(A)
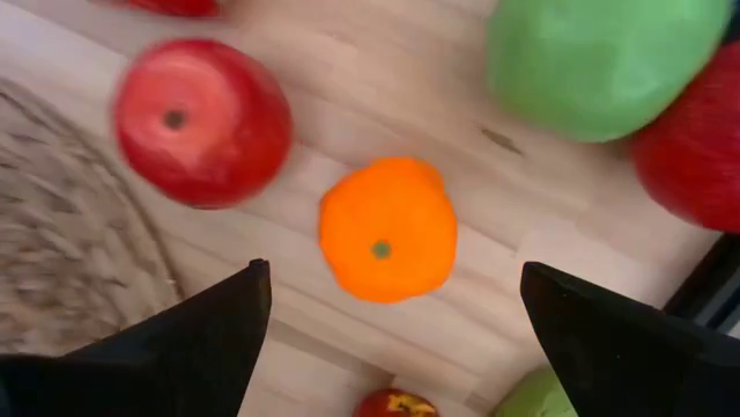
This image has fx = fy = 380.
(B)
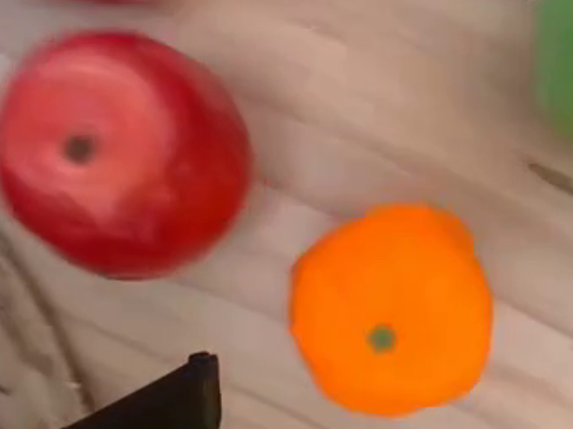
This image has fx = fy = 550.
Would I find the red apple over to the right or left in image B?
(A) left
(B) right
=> A
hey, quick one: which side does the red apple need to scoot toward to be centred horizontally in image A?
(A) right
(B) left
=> A
